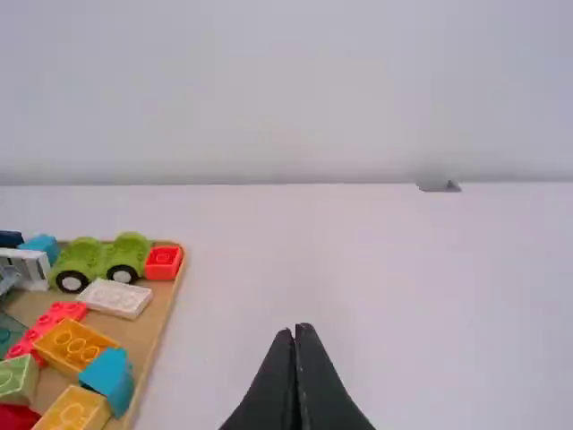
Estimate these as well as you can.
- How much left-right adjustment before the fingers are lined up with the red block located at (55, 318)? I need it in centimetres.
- Approximately 21.8 centimetres left.
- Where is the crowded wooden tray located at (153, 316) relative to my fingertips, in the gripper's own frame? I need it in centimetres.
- It's 13.4 centimetres left, 15.7 centimetres down and 18.6 centimetres forward.
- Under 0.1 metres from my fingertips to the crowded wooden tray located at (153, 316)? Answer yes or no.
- no
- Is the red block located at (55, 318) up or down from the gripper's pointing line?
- For pointing at the red block located at (55, 318), the required vertical shift in gripper coordinates is down.
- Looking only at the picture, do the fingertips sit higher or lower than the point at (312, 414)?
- The fingertips are higher in the picture.
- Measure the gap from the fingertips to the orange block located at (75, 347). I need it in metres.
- Estimated at 0.267 metres.
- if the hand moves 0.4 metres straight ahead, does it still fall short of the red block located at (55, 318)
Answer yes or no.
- no
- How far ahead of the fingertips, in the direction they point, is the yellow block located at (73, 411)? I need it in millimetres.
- 83 millimetres ahead.
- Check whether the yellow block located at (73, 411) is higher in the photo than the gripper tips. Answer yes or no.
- No.
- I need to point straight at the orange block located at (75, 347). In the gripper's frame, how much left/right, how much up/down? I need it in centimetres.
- The alignment correction needed for the orange block located at (75, 347) in gripper coordinates is 17.8 centimetres left and 14.5 centimetres down.
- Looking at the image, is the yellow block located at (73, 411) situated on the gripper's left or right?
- For the yellow block located at (73, 411), it's left.
